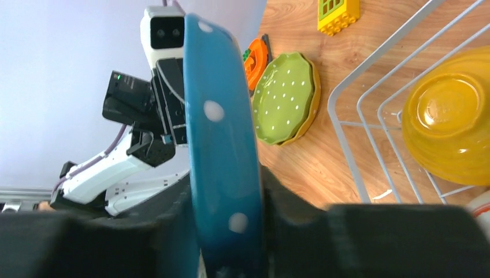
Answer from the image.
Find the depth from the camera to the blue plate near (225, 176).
Maybe 3.2 inches.
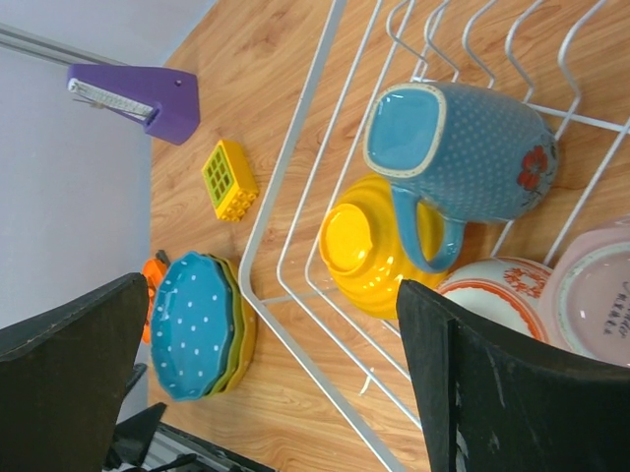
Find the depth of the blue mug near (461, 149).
Maybe 8.3 inches.
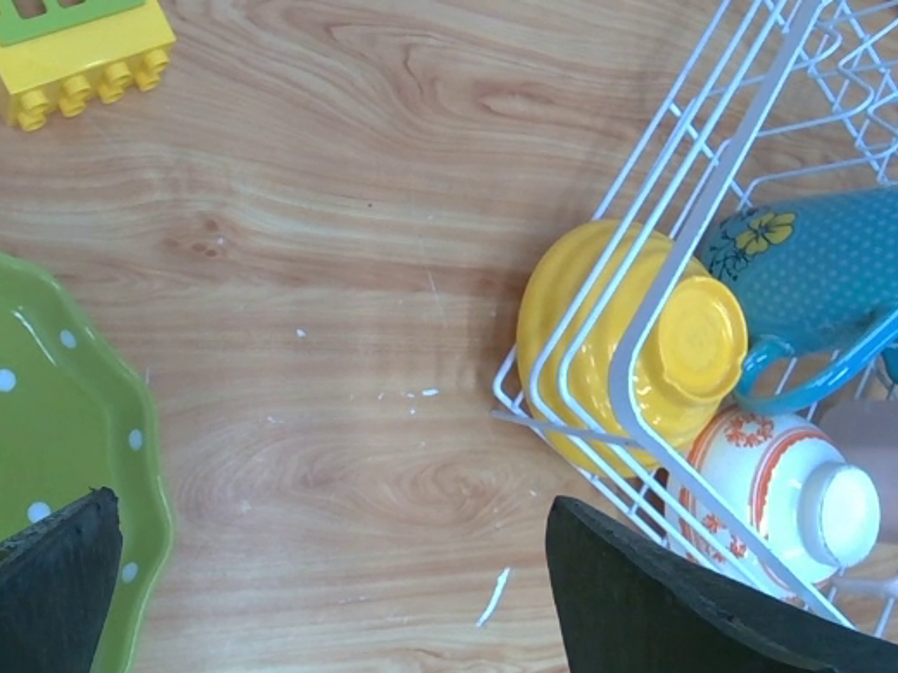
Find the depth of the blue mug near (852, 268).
Maybe 13.1 inches.
